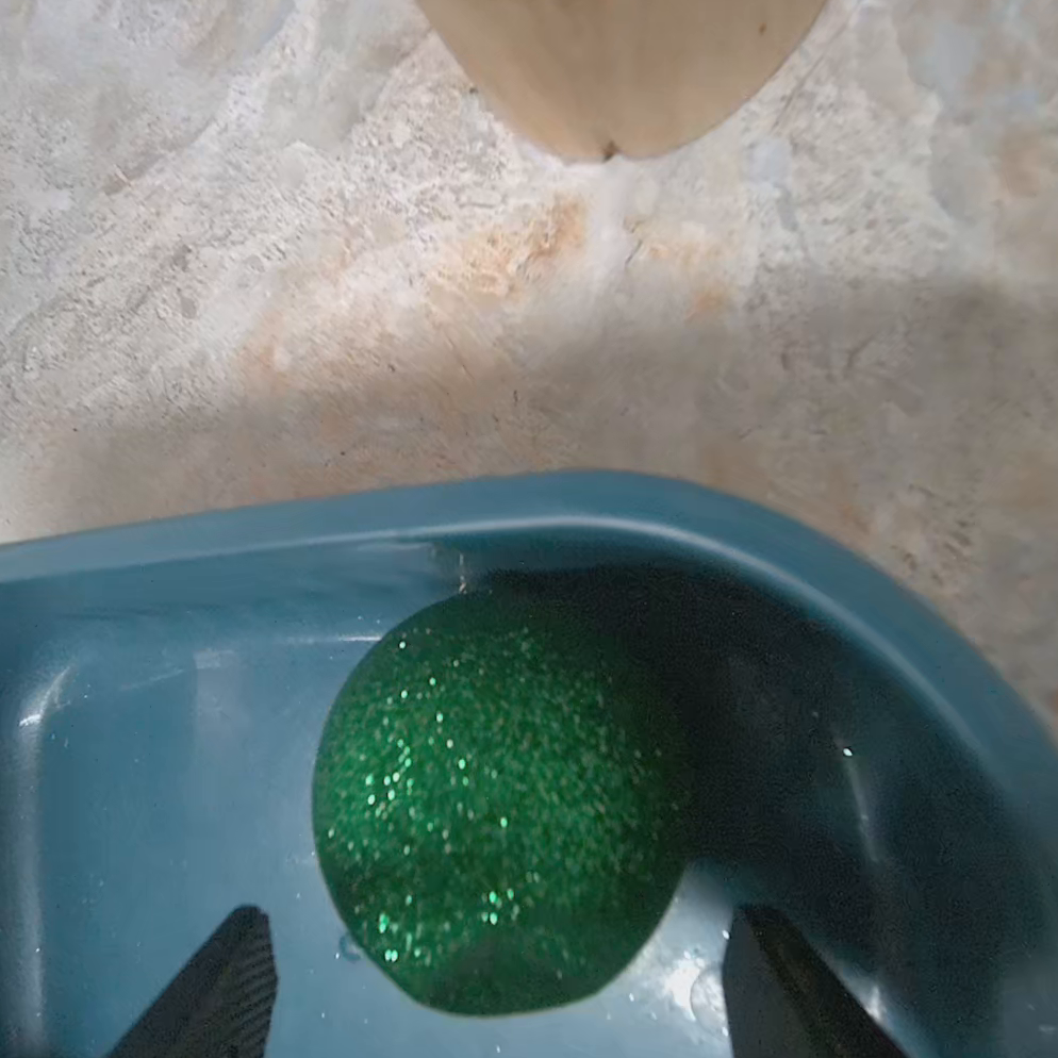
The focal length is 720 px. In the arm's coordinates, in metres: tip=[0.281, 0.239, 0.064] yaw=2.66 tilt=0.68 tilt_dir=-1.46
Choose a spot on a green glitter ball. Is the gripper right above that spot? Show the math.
Green glitter ball: at (491, 804)
Going straight down, the gripper lands at: (505, 931)
Offset right in the image ≈ -0.002 m
Offset up in the image ≈ 0.016 m
Image right, in the arm's axes = (cos(yaw), sin(yaw)) = (cos(2.66), sin(2.66)) = (-0.886, 0.463)
Image up, in the arm's axes = (-sin(yaw), cos(yaw)) = (-0.463, -0.886)
Move = offset right · image right + offset up · image up = -0.002 · (-0.886, 0.463) + 0.016 · (-0.463, -0.886) = (-0.006, -0.015) m
Target = tip + move = (0.281, 0.239) + (-0.006, -0.015) = (0.275, 0.224) m
Length of the move = √((-0.006)² + (-0.015)²) = 0.016 m
Lined up (within 0.02 m)? 0.016 < 0.02, so yes
